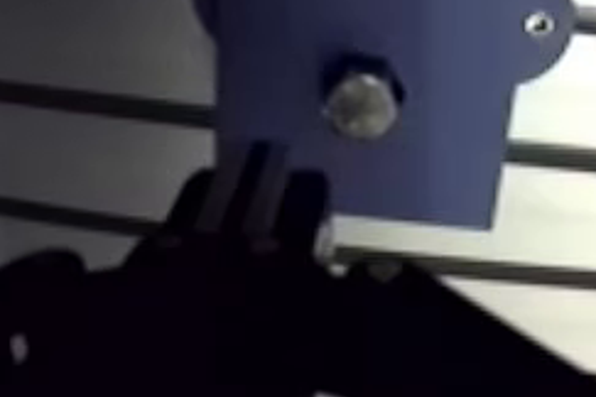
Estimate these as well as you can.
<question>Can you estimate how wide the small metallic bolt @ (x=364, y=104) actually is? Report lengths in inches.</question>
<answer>roughly 0.7 inches</answer>
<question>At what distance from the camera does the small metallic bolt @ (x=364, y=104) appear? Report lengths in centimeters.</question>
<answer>roughly 22.1 centimeters</answer>
